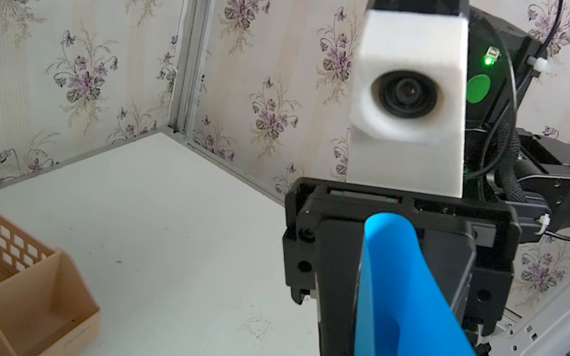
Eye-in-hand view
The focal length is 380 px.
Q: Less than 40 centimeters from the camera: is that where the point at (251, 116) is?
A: No.
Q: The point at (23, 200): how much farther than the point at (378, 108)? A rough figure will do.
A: ~57 centimeters.
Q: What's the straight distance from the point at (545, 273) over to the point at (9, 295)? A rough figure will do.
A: ~84 centimeters.
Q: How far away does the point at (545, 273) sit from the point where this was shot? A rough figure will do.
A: ~69 centimeters.
